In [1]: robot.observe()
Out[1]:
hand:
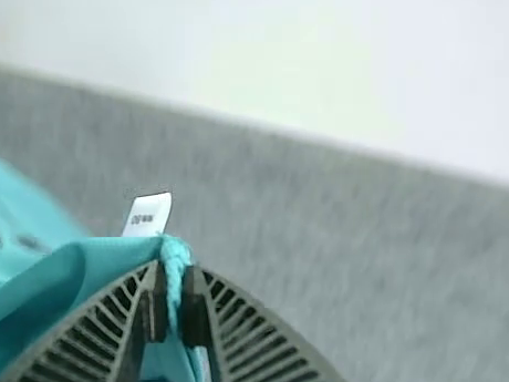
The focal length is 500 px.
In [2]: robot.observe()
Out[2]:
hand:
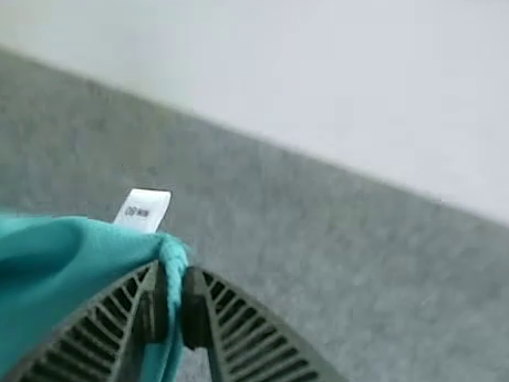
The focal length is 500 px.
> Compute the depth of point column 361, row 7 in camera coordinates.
roughly 15.9 in
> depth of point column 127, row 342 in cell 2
roughly 3.9 in
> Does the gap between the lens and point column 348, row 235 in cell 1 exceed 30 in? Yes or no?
no
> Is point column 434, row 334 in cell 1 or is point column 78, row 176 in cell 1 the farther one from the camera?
point column 78, row 176 in cell 1
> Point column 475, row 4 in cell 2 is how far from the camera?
roughly 15.0 in
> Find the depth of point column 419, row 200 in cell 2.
roughly 20.0 in
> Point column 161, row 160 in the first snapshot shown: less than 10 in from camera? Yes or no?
no
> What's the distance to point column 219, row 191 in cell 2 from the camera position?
roughly 18.0 in
